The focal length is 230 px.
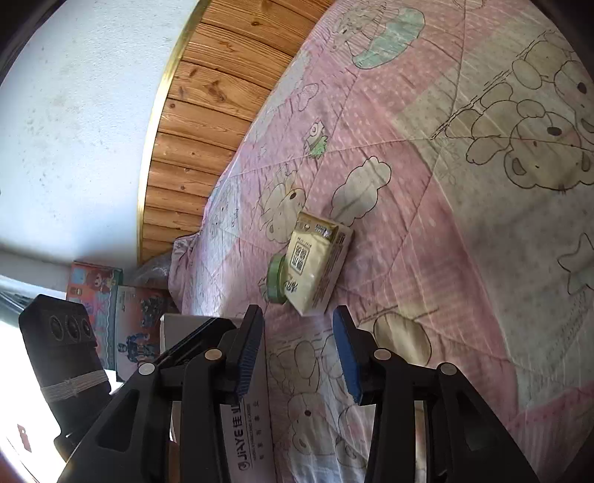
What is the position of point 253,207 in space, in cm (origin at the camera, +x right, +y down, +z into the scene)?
(-6.8, -7.0, 35.0)

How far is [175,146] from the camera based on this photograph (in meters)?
0.46

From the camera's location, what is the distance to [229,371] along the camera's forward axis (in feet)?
0.24

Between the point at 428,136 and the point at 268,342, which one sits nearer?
the point at 428,136

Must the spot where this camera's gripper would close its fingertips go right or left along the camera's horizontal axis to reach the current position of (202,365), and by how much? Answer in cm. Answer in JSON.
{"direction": "left", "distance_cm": 3.5}

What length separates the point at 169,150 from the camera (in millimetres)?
463

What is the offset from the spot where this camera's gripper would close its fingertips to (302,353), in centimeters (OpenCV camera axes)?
(0.4, 6.0, 7.2)

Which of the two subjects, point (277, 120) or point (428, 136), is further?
point (277, 120)

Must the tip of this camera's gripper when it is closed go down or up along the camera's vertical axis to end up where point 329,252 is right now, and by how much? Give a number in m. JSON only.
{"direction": "up", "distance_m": 0.036}

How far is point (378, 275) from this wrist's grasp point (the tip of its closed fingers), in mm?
60

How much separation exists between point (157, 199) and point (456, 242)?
71.6 cm

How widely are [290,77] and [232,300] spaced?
1.352 feet

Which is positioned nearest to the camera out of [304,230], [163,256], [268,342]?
[304,230]

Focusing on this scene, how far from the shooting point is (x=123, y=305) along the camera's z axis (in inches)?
30.33

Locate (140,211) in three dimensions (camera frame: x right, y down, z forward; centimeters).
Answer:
(-50.4, -12.8, 60.3)

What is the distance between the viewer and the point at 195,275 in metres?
0.72

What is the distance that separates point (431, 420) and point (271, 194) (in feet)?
0.97

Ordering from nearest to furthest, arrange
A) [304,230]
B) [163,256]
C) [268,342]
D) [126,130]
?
[304,230], [268,342], [126,130], [163,256]

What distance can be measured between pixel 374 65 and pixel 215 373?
0.882 ft

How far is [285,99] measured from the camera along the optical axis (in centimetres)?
32.4

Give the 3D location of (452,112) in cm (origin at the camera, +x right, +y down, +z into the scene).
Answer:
(10.1, -9.1, 10.2)

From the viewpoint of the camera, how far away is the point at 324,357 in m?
0.18

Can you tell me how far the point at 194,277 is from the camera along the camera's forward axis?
0.73 m

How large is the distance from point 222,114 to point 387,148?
426mm

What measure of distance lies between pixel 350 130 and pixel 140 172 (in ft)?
1.89

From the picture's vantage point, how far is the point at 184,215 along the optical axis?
2.207 ft
